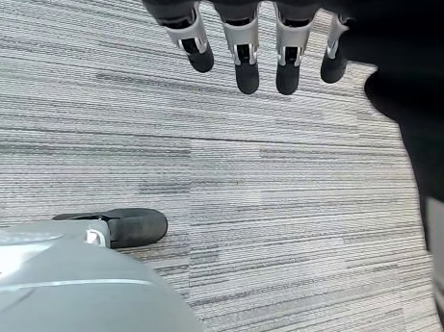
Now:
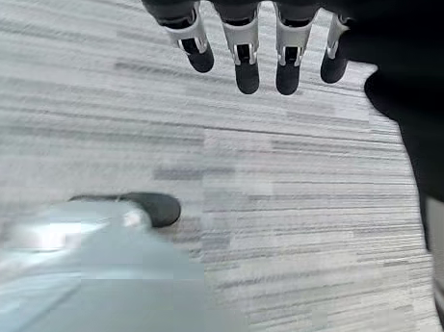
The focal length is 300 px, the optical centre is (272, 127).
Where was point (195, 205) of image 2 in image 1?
[183, 219]
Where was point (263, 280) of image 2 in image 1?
[253, 292]
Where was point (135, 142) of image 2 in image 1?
[119, 156]
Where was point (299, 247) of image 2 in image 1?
[288, 257]
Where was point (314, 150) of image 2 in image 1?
[303, 158]
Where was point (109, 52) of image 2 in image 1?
[90, 63]
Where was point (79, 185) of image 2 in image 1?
[61, 203]
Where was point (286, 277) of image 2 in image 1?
[276, 287]
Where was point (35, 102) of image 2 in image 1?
[13, 117]
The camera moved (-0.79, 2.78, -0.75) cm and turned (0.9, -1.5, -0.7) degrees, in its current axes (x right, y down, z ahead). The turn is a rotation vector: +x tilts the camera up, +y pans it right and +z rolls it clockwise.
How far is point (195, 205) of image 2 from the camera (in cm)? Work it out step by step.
Same point in image 1: (183, 219)
Lens distortion: small
Corrected for the turn = (183, 219) rotated by (-0.9, 1.5, 0.7) degrees = (190, 222)
Disparity in y = 222 - 205 = 17 px
Pixels from centre = 222 - 127 = 95 px
Depth = (focal length · move down - pixels from centre · move ahead) / disparity = (300 · 2.78 - 95 · (-0.75)) / 17 = (834 - (-71.25)) / 17 = 905.25 / 17 = 53.2 cm
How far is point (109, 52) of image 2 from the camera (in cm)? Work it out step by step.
Same point in image 1: (90, 63)
Lens distortion: small
Corrected for the turn = (90, 63) rotated by (-0.9, 1.5, 0.7) degrees = (102, 67)
Disparity in y = 67 - 52 = 15 px
Pixels from centre = 67 - 127 = -60 px
Depth = (focal length · move down - pixels from centre · move ahead) / disparity = (300 · 2.78 - (-60) · (-0.75)) / 15 = (834 - 45) / 15 = 789 / 15 = 52.6 cm
